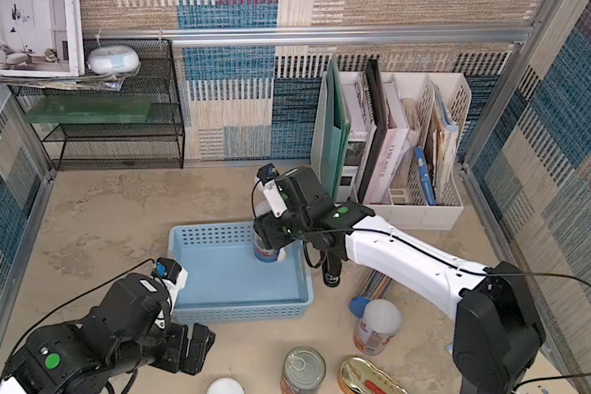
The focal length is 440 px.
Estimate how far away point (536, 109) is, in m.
0.99
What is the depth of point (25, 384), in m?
0.44
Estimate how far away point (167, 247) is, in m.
0.96
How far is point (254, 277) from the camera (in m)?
1.03
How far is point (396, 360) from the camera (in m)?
0.88
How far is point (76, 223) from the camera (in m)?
1.12
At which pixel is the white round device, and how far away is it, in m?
(108, 58), 0.870 m
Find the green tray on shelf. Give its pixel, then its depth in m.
(110, 109), 1.036 m
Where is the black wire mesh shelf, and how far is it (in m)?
(156, 143), 1.214 m
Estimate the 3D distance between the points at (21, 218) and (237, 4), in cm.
76.3
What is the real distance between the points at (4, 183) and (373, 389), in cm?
93.8
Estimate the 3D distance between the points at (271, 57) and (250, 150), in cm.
28.8
